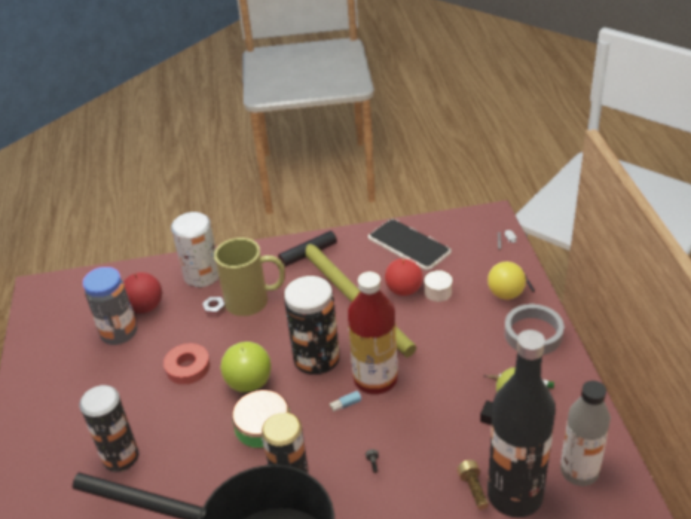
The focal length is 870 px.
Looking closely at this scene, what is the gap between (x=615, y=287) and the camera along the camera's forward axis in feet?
5.215

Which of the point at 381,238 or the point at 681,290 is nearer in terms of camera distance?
the point at 681,290

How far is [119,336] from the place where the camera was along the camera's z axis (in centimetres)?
143.2

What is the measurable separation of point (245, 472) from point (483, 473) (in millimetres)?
332

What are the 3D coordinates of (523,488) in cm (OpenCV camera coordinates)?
(22.8, 29.2, 111.1)

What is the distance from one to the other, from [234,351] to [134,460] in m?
0.211

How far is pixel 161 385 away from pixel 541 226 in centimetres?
128.4

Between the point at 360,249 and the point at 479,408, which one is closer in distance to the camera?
the point at 479,408

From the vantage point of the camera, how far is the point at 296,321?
1.293 meters

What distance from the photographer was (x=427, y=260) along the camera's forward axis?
154.4 centimetres

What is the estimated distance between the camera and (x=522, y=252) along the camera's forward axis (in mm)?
1557

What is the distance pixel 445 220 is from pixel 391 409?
0.462 meters

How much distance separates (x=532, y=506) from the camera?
1.144 metres

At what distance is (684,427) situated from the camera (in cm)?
139.9

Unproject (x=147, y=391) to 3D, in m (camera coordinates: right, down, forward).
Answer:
(-0.309, 0.207, 1.367)

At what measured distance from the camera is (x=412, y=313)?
1459 millimetres
